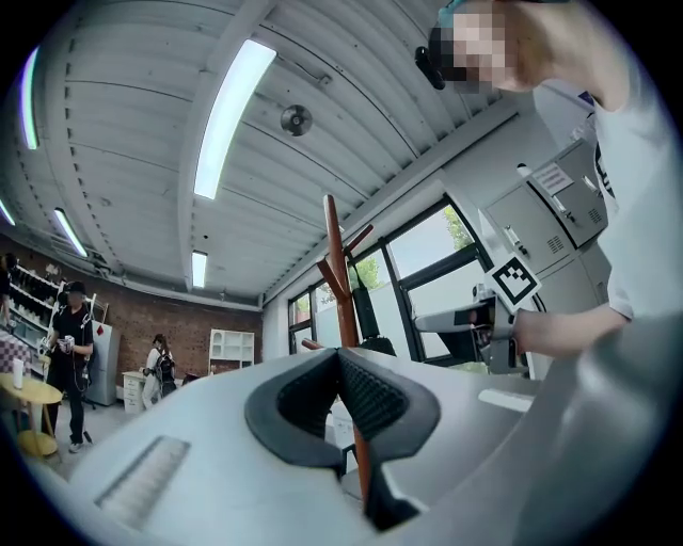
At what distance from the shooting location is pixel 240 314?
12.695 ft

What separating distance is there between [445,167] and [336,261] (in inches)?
73.32

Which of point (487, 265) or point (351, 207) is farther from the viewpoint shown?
point (351, 207)

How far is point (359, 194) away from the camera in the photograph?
1865 millimetres

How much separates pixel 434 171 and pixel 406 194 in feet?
1.34

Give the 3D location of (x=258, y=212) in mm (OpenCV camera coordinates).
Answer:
(-1033, -744, 1842)

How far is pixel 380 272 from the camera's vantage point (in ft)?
6.96

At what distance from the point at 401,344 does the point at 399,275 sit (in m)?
0.82

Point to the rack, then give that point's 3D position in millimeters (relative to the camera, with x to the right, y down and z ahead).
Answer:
[336,245], at (-9, -57, 351)

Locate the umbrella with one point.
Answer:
[364, 314]

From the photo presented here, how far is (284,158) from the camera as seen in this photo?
4.339 ft

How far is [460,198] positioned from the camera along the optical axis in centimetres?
119.7

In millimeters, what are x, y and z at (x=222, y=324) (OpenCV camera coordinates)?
(-2986, 1354, 3431)

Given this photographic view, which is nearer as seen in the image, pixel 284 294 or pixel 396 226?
pixel 396 226

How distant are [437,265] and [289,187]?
5.910 ft

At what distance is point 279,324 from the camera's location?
3380mm

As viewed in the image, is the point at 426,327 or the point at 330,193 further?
the point at 330,193

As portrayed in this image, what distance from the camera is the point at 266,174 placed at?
142.6cm

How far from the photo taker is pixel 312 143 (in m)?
1.25
